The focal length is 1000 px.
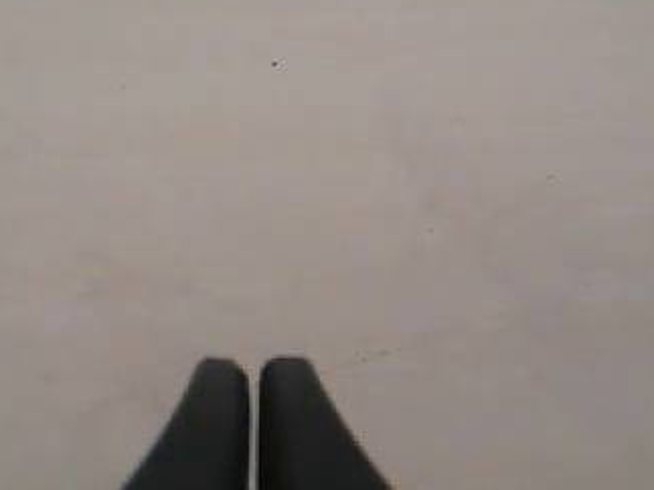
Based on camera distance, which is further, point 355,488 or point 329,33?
point 329,33

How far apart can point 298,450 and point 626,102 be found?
1.433ft

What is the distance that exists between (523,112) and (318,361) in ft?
0.64

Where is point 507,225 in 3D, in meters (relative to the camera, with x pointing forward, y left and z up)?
(0.417, -0.074, 0.008)

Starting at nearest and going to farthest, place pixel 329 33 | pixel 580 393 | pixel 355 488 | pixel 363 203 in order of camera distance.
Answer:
pixel 355 488
pixel 580 393
pixel 363 203
pixel 329 33

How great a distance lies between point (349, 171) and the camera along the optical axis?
1.458 feet

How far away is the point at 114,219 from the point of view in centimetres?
41.3

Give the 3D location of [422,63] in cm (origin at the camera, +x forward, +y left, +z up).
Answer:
(52.1, -5.0, 9.5)

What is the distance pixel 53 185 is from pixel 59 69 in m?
0.10

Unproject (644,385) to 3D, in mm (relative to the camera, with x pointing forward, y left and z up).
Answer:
(353, -107, -47)

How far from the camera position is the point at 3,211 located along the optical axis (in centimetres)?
41.6

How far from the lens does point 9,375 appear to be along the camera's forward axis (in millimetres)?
346

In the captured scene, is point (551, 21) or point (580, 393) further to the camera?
point (551, 21)

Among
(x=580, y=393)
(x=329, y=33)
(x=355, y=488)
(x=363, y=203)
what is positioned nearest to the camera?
(x=355, y=488)

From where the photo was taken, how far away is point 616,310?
0.38m

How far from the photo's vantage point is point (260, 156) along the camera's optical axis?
45.1cm

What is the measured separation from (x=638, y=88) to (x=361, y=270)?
20.2 centimetres

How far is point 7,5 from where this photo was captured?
1.850 feet

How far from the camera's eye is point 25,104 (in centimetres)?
48.1

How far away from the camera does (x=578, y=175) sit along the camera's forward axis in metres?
0.45

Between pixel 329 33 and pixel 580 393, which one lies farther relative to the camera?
pixel 329 33

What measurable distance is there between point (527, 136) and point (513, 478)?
7.69 inches

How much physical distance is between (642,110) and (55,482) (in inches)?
12.86
